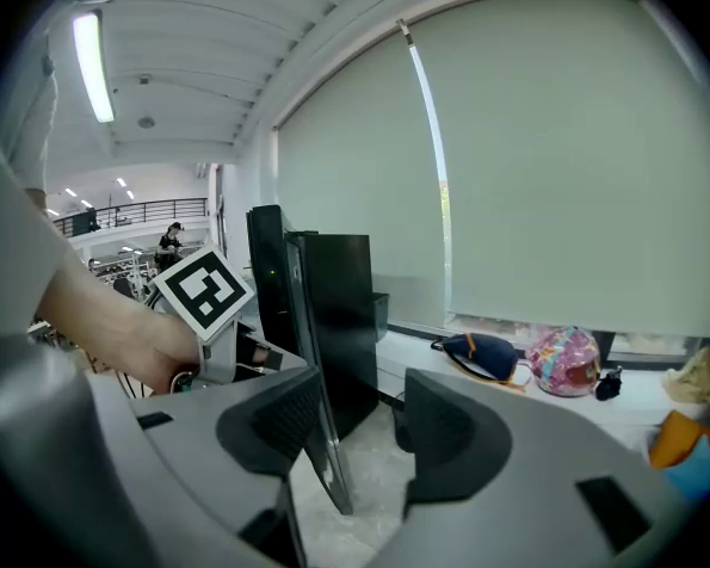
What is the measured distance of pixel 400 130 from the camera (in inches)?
32.47

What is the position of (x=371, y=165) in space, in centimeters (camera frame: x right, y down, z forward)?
(10.2, -75.4, 101.3)

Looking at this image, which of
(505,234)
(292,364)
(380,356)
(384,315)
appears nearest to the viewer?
(292,364)

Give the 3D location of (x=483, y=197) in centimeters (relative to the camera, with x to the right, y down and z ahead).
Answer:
(57.9, -39.0, 65.4)

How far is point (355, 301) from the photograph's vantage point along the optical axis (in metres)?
0.798

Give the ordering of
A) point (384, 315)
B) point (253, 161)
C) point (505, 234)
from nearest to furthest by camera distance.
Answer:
point (505, 234)
point (384, 315)
point (253, 161)

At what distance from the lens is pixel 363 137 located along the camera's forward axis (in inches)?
39.27

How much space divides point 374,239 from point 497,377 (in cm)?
101.4

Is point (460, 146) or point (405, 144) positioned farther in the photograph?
point (405, 144)

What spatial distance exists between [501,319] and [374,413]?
0.892 meters

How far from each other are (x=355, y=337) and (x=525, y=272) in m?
0.820

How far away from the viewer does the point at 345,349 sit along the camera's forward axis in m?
0.770

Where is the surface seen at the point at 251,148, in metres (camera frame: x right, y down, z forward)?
(-1.358, -1.743, 1.816)

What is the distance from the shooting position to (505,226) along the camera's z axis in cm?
62.0

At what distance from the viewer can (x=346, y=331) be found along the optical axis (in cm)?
76.9

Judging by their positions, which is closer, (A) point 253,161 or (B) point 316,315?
(B) point 316,315

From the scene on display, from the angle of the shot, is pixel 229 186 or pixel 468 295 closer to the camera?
pixel 468 295

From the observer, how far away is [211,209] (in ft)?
17.488

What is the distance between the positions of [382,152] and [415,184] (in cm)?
32.1

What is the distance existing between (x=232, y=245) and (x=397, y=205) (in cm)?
341.1

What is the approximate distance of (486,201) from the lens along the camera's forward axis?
65.1 centimetres

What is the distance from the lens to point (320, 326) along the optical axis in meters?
0.658

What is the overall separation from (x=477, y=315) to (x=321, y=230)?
1.281 metres
